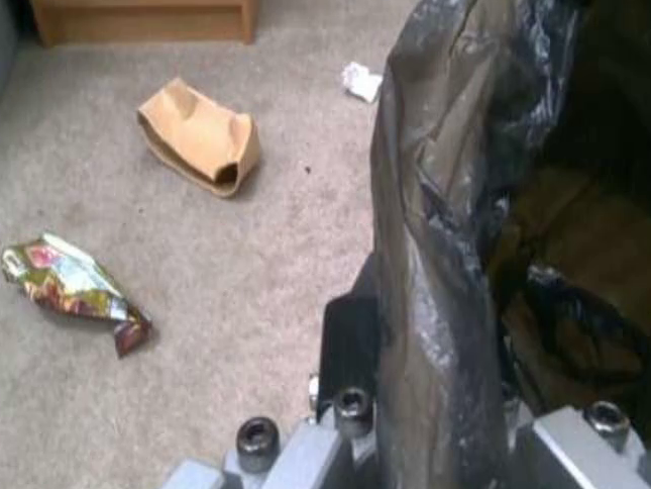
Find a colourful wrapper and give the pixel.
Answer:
(75, 290)

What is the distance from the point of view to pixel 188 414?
1.559 feet

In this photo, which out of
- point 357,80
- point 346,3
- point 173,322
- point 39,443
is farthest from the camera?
point 346,3

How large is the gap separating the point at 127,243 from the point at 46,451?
22.1 cm

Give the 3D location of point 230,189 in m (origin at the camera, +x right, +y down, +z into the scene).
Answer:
(-0.125, -0.054, 0.677)

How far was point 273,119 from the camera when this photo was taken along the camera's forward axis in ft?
2.640

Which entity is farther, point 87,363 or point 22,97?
point 22,97

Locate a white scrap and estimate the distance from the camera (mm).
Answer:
(362, 82), 839 mm

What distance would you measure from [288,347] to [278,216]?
6.80 inches

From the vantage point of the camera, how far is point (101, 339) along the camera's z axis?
537 millimetres

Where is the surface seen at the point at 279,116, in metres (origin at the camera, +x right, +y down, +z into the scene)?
(-0.072, -0.152, 0.809)

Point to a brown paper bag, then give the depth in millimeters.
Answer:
(198, 137), 708 millimeters

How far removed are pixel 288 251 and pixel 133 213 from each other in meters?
0.215

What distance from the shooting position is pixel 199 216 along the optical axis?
660mm

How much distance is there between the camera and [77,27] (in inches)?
38.42

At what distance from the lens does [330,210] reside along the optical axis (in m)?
0.657

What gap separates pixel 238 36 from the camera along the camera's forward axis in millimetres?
986

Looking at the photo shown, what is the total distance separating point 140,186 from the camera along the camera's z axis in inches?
27.71

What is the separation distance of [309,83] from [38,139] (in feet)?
1.387
